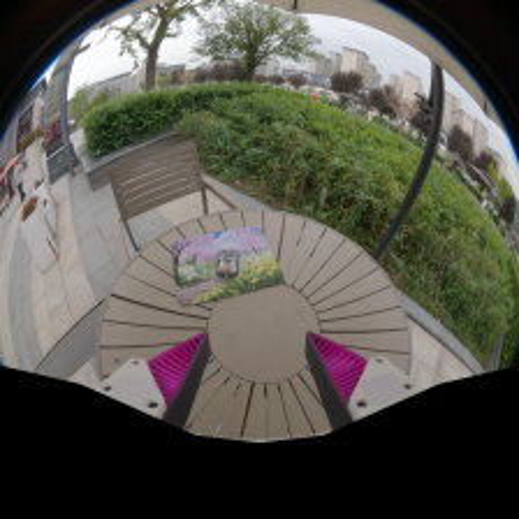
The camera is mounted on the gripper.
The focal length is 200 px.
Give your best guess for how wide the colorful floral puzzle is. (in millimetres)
Probably around 268 millimetres.
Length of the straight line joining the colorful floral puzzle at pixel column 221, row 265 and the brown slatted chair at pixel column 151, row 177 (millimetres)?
704 millimetres or so.
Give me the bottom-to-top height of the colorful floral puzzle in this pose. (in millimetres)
It's 32 millimetres tall.
